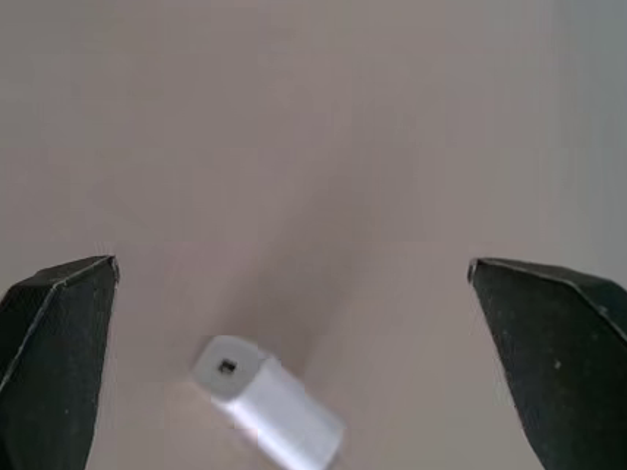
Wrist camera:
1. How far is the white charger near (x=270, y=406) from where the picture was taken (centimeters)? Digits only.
21.2
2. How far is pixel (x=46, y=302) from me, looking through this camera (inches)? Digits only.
2.8
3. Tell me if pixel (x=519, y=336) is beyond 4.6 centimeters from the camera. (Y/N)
Y
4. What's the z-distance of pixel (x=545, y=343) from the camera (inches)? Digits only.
3.3
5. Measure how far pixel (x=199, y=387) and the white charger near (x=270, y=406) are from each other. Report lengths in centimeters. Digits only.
3.4
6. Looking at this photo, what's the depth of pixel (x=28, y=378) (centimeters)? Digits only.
6.3
